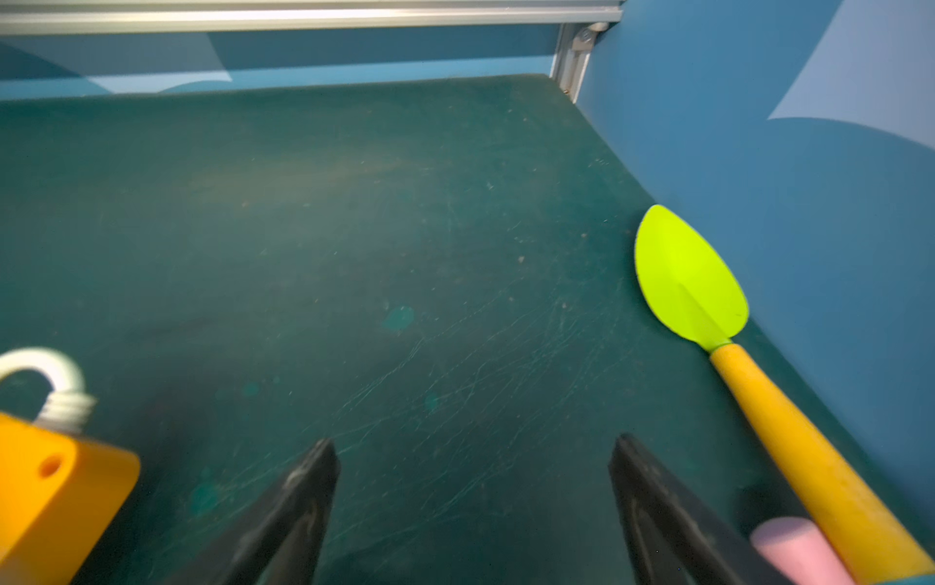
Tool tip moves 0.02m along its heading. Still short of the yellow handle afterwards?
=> Yes
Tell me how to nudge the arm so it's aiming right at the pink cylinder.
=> 0.136m right / 0.071m down
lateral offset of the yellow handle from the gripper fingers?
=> 0.162m right
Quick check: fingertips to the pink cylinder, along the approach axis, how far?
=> Approx. 0.013m
